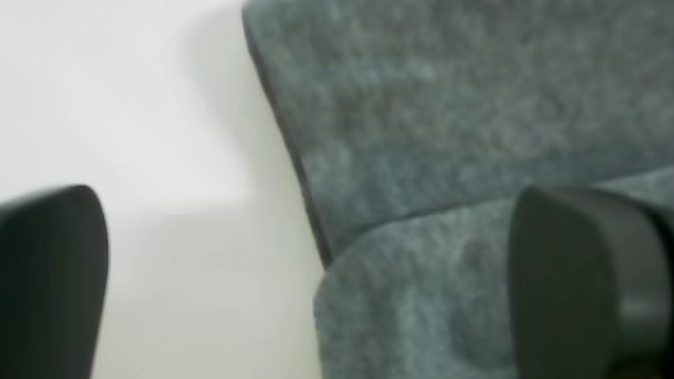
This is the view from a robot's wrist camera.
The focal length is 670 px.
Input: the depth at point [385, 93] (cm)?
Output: 15.0 cm
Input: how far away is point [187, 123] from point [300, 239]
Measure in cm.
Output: 4.5 cm
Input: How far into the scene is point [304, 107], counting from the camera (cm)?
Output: 15.3 cm
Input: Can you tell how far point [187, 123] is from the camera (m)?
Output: 0.188 m
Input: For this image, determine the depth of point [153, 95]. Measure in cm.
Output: 19.1 cm
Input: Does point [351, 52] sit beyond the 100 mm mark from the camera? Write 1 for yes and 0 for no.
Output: 1
